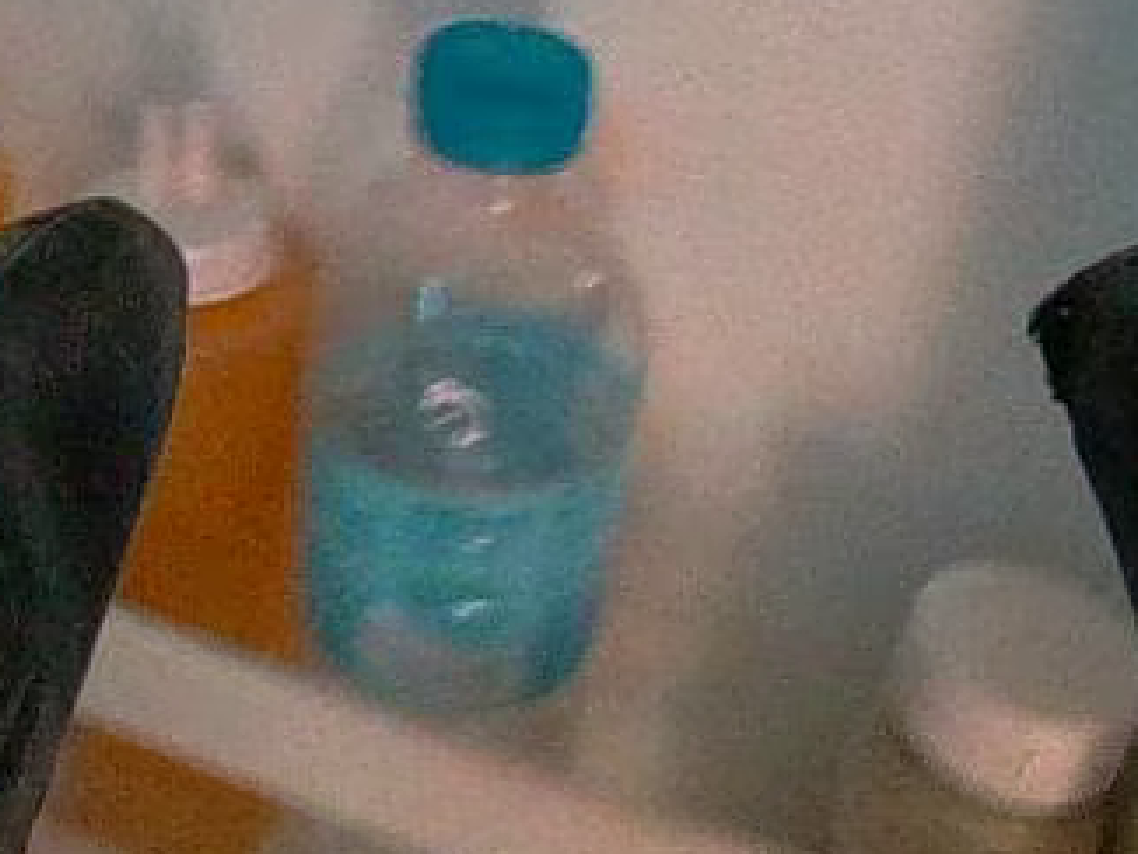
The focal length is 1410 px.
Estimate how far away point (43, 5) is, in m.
0.28
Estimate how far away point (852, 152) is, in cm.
23.9
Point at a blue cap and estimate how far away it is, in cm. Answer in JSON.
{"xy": [502, 89], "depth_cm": 22.8}
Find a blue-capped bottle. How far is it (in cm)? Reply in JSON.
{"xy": [474, 404], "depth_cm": 23.1}
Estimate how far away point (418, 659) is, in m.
0.24
